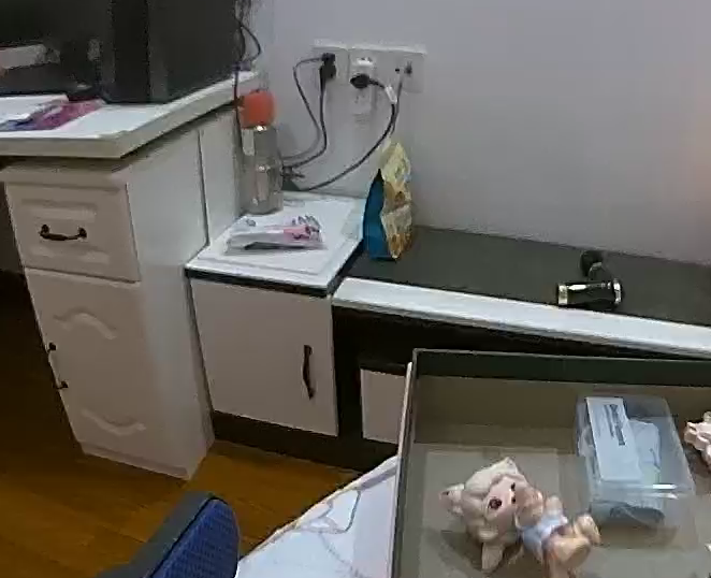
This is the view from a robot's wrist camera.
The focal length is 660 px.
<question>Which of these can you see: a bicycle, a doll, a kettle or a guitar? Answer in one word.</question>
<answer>Doll</answer>
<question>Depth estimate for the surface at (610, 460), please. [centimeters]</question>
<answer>33.6 cm</answer>
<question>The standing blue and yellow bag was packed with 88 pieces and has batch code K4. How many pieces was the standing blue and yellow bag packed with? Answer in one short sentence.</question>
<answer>It was packed with 88 pieces.</answer>
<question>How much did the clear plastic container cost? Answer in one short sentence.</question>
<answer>I can't tell its price from what I see.</answer>
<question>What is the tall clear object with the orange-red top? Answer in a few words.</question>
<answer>A bottle with a lid</answer>
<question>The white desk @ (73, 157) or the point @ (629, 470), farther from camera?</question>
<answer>the white desk</answer>
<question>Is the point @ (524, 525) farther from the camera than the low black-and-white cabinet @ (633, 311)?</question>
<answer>no</answer>
